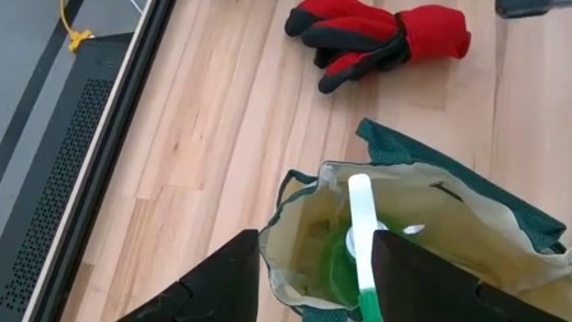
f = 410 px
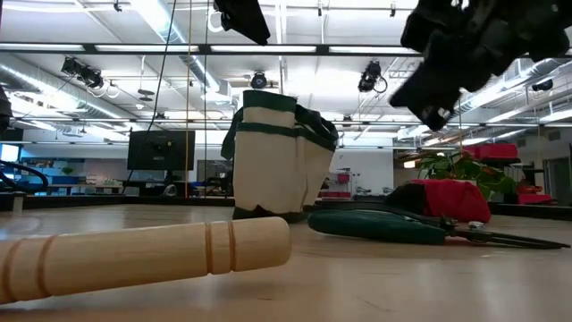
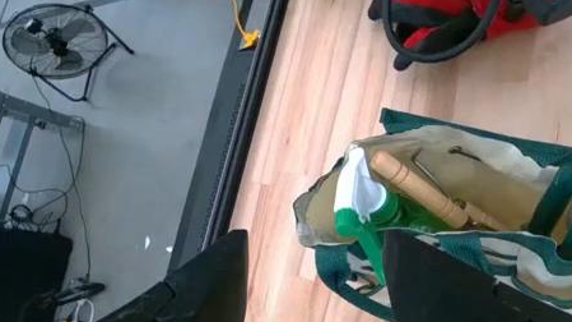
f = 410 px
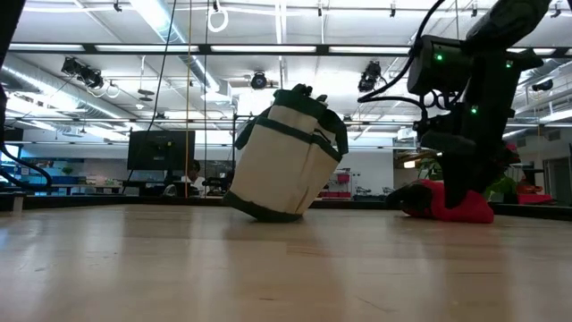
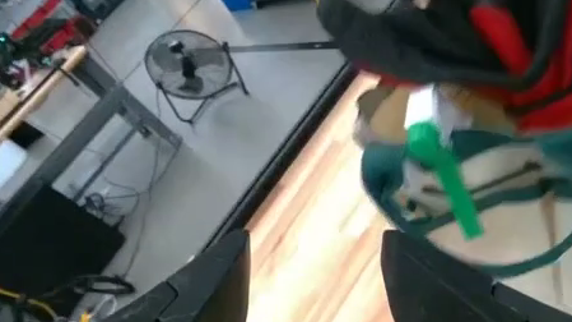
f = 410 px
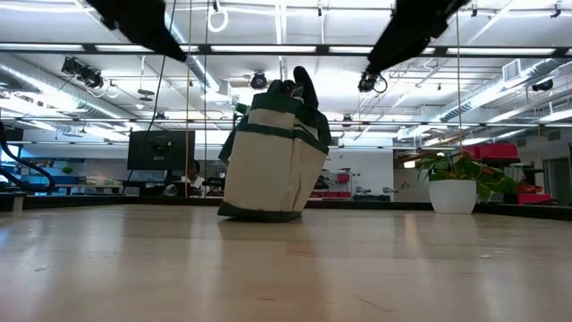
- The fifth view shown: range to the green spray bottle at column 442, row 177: 0.212 meters
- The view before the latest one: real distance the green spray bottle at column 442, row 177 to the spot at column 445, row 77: 0.050 meters
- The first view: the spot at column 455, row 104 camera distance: 0.426 meters
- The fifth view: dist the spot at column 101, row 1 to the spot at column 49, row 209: 4.677 meters
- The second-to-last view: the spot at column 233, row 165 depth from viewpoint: 2.206 meters
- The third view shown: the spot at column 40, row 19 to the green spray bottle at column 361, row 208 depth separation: 1.886 meters
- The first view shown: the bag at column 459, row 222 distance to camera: 0.248 meters
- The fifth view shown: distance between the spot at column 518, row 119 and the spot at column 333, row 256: 0.226 meters
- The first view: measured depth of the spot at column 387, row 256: 0.091 meters
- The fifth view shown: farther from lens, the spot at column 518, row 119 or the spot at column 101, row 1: the spot at column 101, row 1
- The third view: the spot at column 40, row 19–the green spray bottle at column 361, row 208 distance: 2.441 meters
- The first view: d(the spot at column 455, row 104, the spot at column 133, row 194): 0.350 meters
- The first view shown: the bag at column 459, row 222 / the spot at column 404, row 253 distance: 0.179 meters
